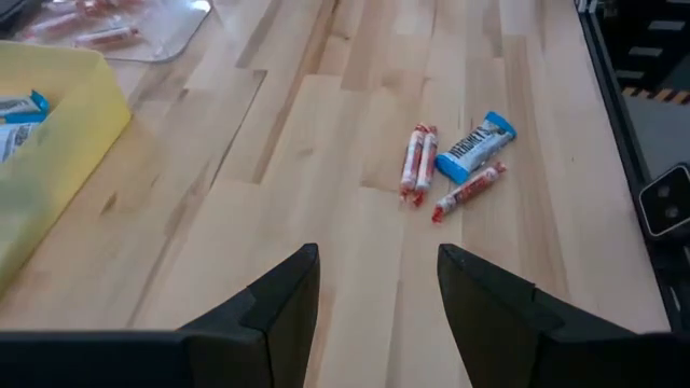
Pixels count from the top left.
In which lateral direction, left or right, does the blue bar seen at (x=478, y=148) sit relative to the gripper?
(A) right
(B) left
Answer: A
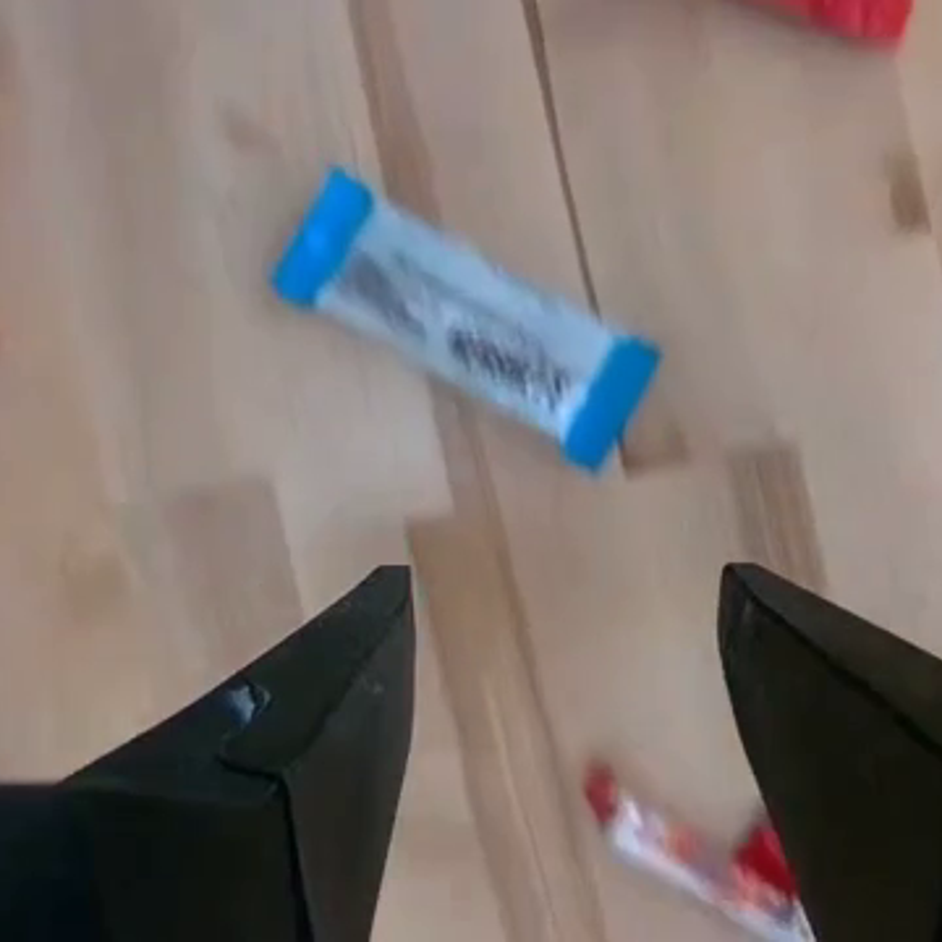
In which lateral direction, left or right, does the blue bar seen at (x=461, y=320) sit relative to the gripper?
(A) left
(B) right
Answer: A
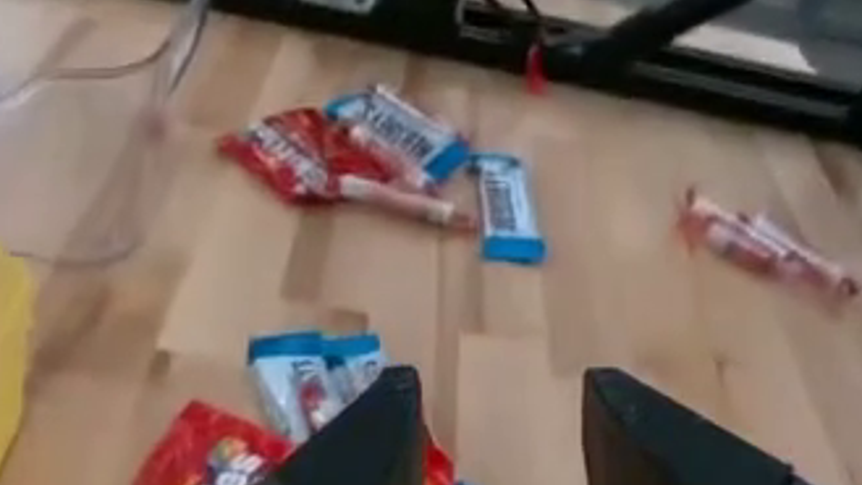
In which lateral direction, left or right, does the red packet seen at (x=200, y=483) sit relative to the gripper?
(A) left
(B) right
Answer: A
